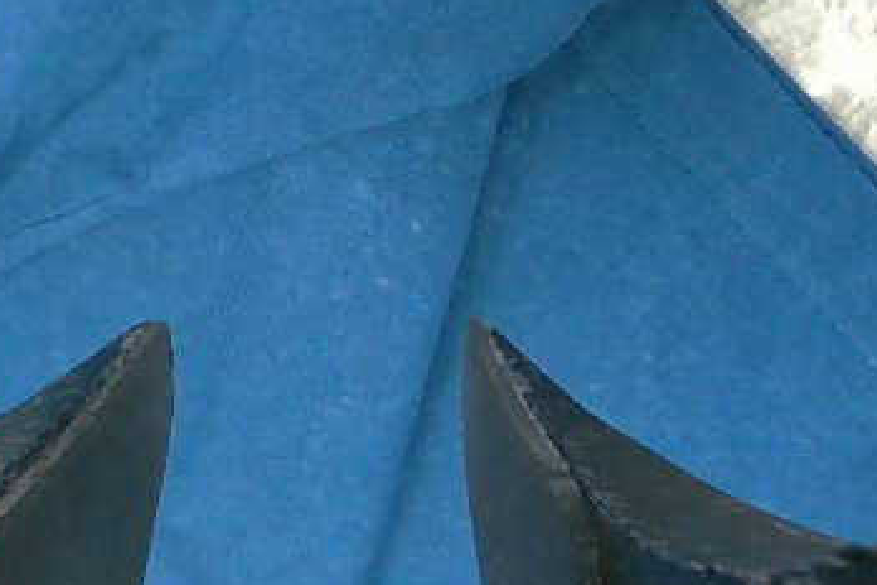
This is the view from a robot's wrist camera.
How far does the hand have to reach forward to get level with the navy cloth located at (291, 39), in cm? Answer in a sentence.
I'd say 9 cm.

